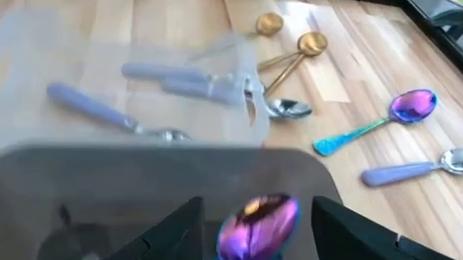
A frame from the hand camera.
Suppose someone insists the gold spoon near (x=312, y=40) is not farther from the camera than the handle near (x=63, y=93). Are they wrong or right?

wrong

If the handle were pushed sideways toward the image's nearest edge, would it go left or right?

left

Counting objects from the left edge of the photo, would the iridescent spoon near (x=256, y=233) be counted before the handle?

no

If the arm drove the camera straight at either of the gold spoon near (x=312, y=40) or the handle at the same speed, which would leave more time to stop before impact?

the gold spoon

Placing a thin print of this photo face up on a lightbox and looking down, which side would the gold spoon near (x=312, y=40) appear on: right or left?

right

